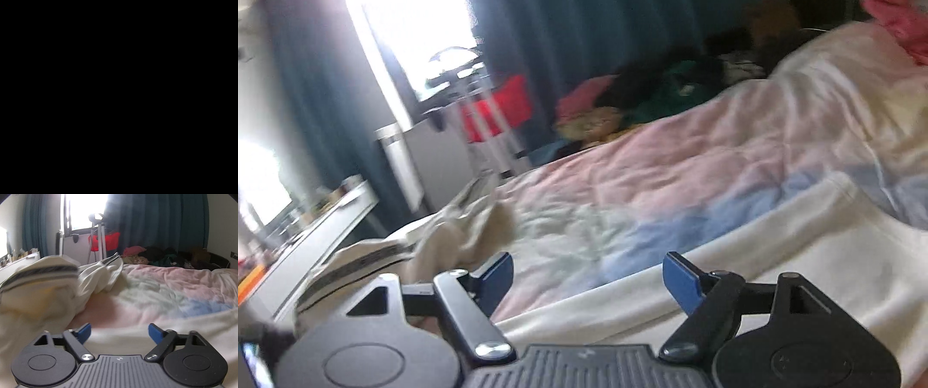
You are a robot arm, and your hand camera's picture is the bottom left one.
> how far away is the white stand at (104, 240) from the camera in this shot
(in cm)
105 centimetres.
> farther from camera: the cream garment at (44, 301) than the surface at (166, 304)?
No.
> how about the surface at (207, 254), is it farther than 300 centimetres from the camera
No.
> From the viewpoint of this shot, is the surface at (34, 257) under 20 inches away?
No.
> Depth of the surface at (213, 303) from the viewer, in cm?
30 centimetres.
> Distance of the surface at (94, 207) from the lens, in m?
1.23 metres.
